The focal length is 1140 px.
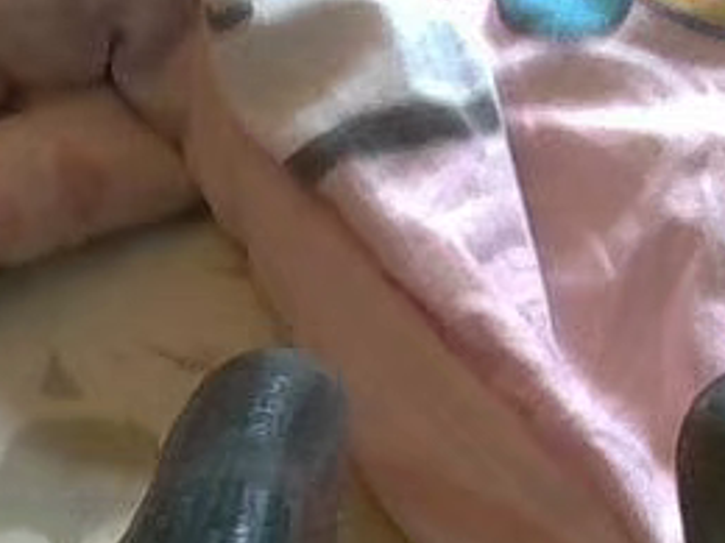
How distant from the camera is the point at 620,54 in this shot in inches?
11.51

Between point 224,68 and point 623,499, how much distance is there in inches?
5.30

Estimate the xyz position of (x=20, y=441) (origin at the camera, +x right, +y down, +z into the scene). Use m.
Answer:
(-0.079, 0.040, 0.263)

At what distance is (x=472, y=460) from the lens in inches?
8.78

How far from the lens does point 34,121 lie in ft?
0.978

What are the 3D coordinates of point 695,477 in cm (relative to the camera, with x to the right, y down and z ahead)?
(2.9, 1.8, 9.6)

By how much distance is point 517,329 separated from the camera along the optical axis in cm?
22.4

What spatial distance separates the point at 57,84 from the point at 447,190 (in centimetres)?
12.3

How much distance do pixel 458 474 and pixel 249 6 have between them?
117mm

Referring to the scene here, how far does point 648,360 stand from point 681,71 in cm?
8.6

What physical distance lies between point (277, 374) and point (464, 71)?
18.0cm

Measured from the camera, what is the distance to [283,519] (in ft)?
0.233

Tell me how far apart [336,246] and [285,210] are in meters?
0.022

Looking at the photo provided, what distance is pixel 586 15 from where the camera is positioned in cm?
30.0

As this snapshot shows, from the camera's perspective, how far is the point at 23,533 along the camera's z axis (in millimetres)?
245

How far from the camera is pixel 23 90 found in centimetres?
30.6

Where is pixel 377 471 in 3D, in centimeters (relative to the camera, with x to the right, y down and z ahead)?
(0.3, 4.4, 24.0)

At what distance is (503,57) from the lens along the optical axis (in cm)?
29.7
